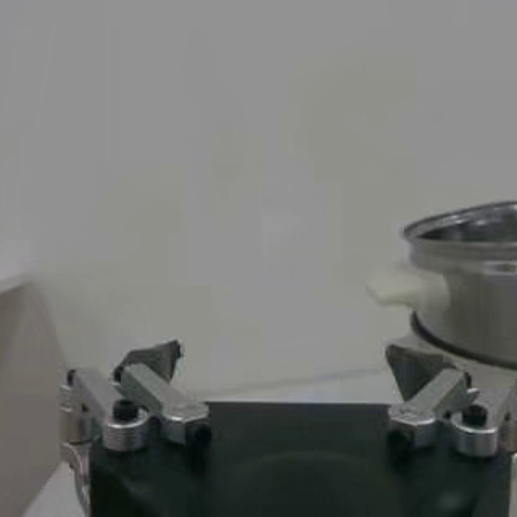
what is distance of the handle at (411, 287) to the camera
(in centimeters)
Maybe 35.4 cm.
